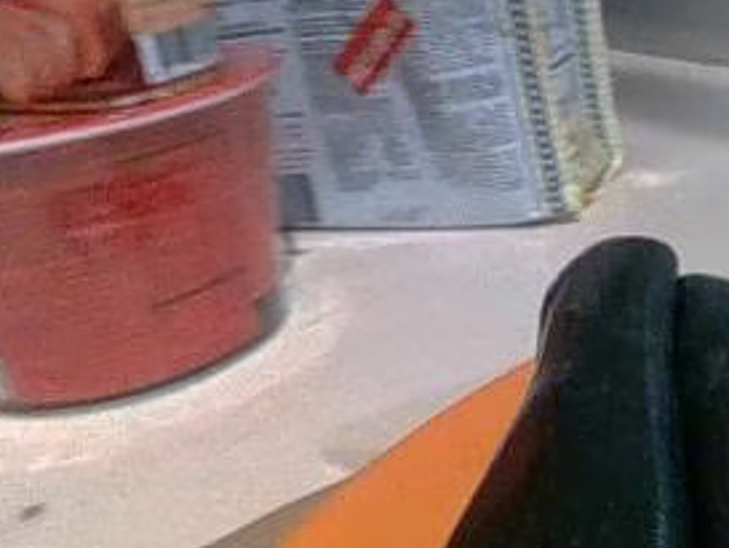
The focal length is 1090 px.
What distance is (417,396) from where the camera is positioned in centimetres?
30.5

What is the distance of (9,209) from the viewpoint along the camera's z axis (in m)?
0.307

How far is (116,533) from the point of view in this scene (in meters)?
0.272

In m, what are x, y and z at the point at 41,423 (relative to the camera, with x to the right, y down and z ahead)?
(-0.092, 0.043, 0.336)

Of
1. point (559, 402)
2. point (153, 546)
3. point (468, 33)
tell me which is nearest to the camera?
point (559, 402)

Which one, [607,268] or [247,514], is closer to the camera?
[607,268]

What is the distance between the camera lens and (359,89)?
0.405 meters

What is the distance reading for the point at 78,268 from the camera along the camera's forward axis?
316 millimetres

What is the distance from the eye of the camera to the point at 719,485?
6.4 centimetres

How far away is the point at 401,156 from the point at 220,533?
0.190m

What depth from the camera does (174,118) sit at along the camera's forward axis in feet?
1.014

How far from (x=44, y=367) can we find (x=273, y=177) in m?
0.087

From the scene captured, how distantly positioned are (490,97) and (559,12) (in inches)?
1.77

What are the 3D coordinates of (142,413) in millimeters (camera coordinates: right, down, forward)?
(-63, 40, 330)

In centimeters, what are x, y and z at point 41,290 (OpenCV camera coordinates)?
(-8.8, 0.4, 31.9)

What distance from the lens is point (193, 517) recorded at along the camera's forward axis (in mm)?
271

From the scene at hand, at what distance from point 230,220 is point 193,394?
0.173 feet

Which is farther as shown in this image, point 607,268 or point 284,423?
point 284,423

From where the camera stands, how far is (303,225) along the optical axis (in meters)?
0.448

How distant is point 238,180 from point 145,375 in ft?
0.209

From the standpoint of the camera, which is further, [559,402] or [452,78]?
[452,78]

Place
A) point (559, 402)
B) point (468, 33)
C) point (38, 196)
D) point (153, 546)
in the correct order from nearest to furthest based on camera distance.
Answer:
point (559, 402), point (153, 546), point (38, 196), point (468, 33)

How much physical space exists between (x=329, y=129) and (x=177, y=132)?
0.384 feet
